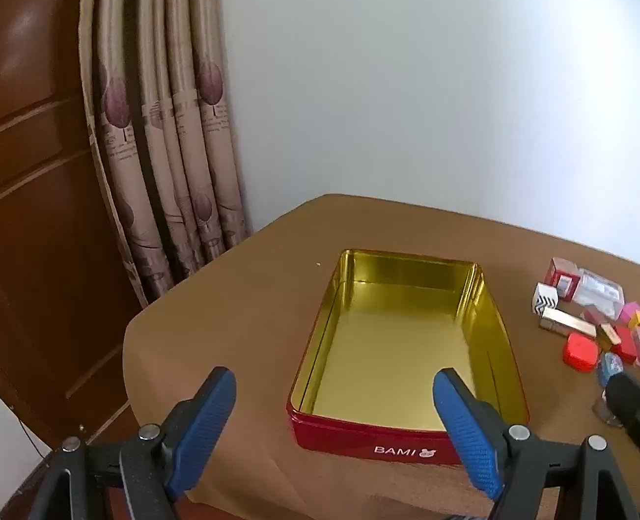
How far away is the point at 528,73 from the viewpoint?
41.9 centimetres

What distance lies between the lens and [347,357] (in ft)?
0.96

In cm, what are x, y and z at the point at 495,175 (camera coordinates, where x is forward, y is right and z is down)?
(56.1, 37.9, -19.3)

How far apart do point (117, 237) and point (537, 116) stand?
1016mm

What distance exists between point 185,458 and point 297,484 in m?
0.23

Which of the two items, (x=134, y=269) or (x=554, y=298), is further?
(x=134, y=269)

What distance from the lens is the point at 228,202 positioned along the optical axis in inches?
35.97

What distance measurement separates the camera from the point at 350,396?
0.25m

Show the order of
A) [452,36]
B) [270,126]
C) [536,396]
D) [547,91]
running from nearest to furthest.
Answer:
[536,396] → [547,91] → [452,36] → [270,126]

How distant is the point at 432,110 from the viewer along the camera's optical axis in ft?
1.88

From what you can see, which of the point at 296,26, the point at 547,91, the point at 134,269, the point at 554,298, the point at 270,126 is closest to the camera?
the point at 554,298

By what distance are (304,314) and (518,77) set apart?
0.62m

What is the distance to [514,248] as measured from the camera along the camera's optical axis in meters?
0.48

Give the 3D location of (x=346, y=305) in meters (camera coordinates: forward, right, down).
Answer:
(0.363, 0.032, 0.055)

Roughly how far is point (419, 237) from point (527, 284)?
0.693 ft

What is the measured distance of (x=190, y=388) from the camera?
0.28 m

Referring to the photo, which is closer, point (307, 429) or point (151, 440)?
point (151, 440)

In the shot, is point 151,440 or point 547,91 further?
point 547,91

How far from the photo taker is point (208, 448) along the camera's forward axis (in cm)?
7.6

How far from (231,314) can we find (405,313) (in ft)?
0.71

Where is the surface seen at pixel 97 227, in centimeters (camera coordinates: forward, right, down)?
(68.8, -63.6, -10.7)

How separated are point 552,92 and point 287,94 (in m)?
0.65

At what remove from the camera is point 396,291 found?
0.37 m
